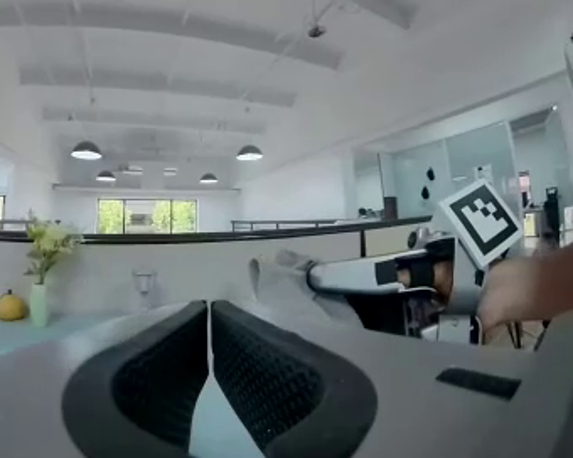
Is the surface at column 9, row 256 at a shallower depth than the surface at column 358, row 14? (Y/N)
Y
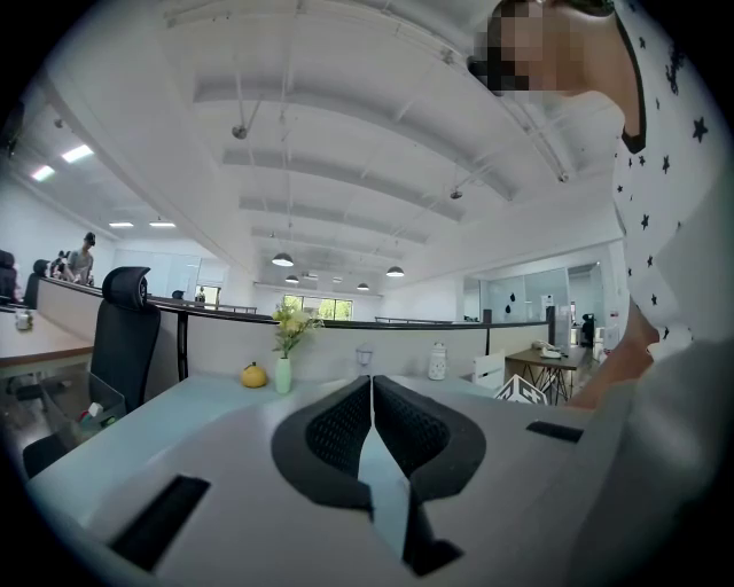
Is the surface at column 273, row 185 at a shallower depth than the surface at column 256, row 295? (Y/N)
Y
